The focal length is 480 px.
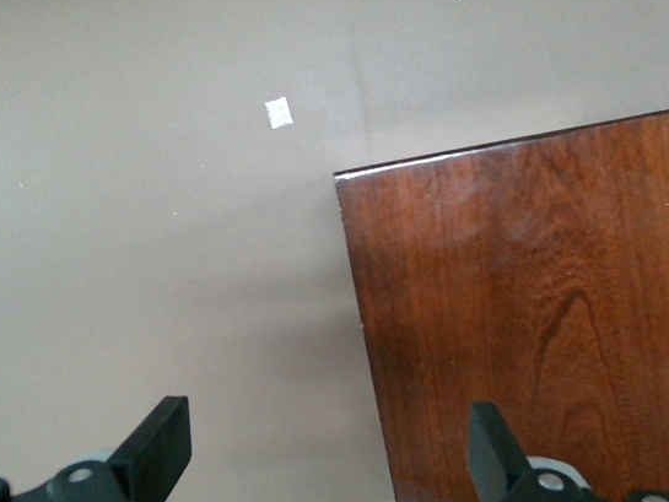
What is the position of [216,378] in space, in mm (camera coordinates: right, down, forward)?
(-145, 157, 584)

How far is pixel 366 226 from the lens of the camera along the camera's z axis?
0.34 meters

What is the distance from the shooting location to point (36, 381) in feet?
1.95

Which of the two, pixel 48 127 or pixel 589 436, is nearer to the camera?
pixel 589 436

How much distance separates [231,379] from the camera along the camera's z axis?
1.912 feet

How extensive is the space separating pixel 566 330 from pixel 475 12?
1.148ft

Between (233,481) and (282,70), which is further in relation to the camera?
(233,481)

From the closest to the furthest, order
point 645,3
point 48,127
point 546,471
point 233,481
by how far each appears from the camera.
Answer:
point 546,471, point 645,3, point 48,127, point 233,481

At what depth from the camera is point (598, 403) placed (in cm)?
35.3

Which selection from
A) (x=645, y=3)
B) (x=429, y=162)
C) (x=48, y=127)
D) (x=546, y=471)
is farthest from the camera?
(x=48, y=127)

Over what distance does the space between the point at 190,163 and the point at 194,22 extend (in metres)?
0.15

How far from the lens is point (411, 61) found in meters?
0.51

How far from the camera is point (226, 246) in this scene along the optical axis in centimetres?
55.6

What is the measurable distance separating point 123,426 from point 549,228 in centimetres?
55.1

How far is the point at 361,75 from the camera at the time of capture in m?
0.52

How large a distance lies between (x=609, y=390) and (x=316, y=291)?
12.37 inches

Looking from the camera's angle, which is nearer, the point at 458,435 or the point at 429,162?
the point at 429,162

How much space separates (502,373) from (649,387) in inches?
4.36

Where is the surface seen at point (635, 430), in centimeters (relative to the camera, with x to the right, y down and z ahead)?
(22.9, 13.6, 35.6)

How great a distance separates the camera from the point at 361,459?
59.4 cm

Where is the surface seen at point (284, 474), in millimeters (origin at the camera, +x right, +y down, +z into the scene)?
(-64, 284, 602)

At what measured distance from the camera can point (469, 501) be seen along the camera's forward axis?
371 mm

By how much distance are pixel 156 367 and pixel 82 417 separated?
0.12 metres
